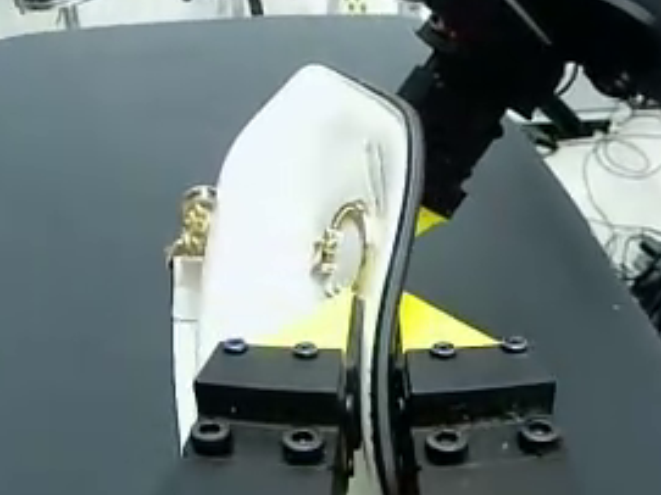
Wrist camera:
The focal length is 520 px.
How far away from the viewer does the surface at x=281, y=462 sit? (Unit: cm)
7.8
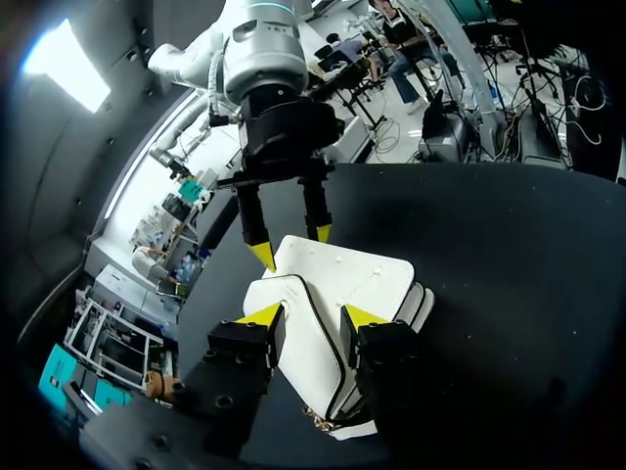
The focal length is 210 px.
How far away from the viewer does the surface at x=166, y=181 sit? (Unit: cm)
383.1
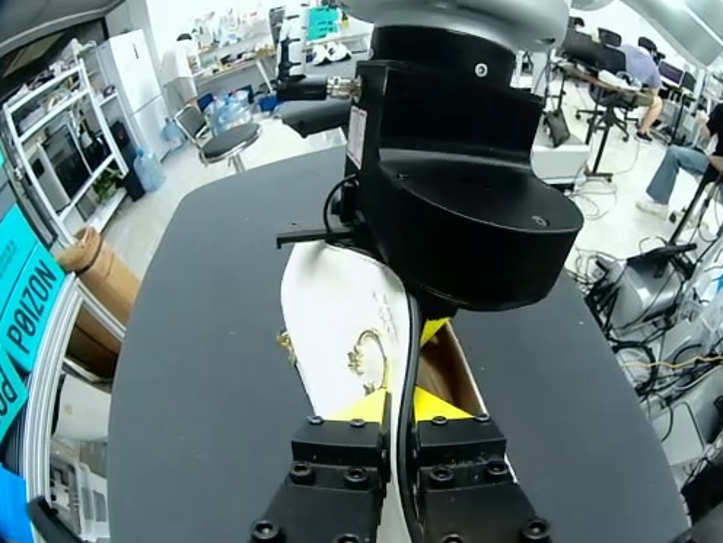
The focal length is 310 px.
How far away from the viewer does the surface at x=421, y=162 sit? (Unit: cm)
9.7
